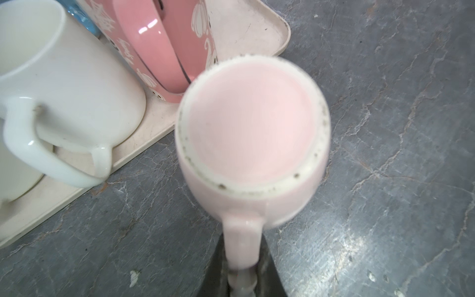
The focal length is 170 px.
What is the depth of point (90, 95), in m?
0.124
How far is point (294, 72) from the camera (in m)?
0.062
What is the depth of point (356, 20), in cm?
22.4
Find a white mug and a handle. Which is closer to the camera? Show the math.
White mug: pixel (73, 98), depth: about 11.7 cm
Handle: pixel (139, 20), depth: about 7.8 cm
Comparison: 7.8 < 11.7
Closer: handle
